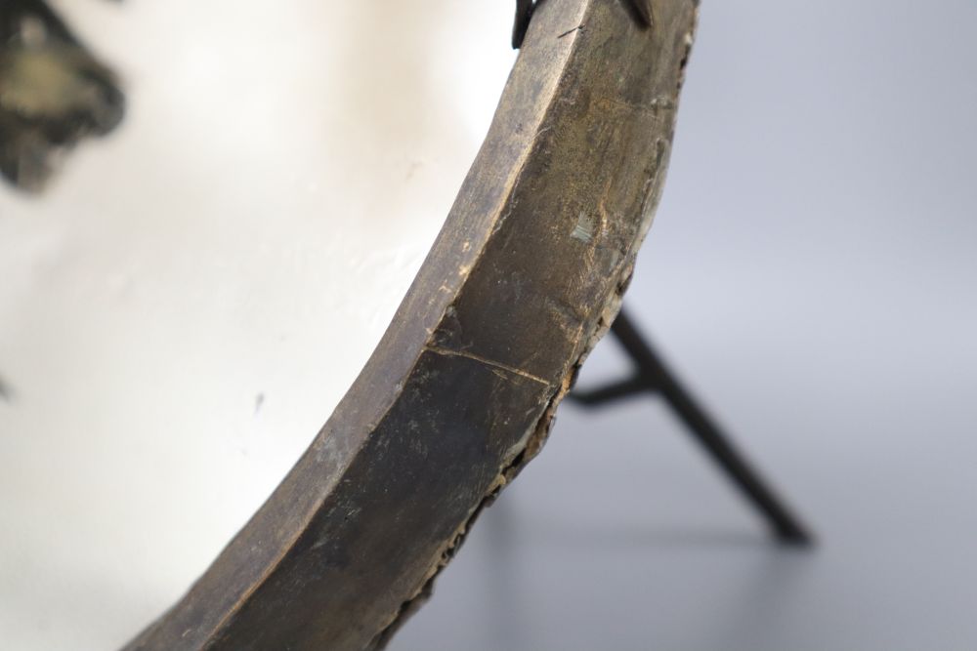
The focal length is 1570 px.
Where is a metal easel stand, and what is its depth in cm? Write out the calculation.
Location: (697, 427)
Endpoints: (611, 331), (810, 544)
Size in the image = √((810 - 611)² + (544 - 331)²) = 291 px
Actual size ≈ 9.0 cm
Depth = focal length · actual size / size in the image = 1570 · 9.0 / 291 = 48.6 cm
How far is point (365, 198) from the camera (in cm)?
33.5
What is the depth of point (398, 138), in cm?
33.6
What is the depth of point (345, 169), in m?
0.335
